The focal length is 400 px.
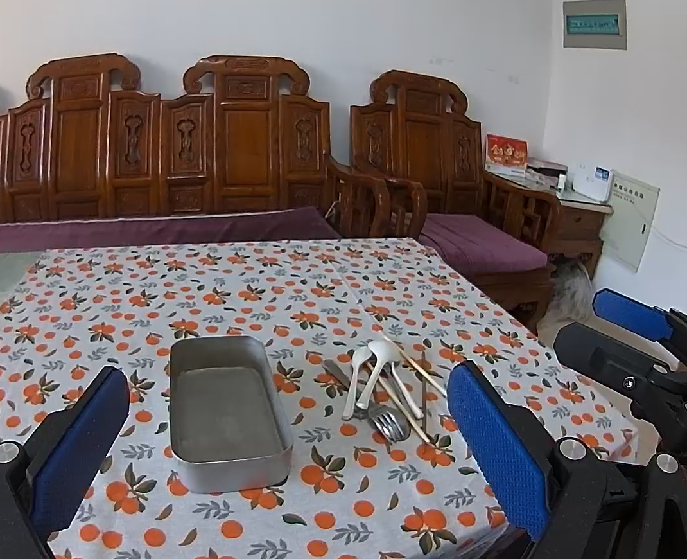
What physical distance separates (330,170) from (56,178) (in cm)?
113.3

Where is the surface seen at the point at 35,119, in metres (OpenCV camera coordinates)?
(-1.244, -0.651, 1.153)

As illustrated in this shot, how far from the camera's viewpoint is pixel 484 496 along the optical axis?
0.375 meters

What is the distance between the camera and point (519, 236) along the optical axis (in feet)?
5.356

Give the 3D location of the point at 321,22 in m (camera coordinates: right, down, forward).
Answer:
(-0.063, -1.108, 1.453)

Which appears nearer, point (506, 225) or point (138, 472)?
point (138, 472)

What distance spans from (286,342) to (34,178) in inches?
54.91

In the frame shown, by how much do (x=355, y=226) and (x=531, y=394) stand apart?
908mm

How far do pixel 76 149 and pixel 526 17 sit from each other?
2.413 metres

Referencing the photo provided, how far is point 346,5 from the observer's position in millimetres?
1449

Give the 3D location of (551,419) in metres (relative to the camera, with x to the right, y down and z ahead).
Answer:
(0.307, 0.203, 0.491)

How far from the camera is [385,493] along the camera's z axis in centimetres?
37.6

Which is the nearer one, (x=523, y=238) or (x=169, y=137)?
(x=169, y=137)

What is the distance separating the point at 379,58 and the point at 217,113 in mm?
782

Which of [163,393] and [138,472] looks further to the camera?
[163,393]

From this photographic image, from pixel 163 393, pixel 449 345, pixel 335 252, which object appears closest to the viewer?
pixel 163 393

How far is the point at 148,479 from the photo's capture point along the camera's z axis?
13.32 inches

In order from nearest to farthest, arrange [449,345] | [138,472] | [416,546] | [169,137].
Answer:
[416,546] < [138,472] < [449,345] < [169,137]

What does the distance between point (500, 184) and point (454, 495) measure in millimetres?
1630

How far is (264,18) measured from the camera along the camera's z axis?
1371 millimetres

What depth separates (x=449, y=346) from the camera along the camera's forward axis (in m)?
0.647

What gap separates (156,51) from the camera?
1283 mm

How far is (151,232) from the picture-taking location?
1.245 meters
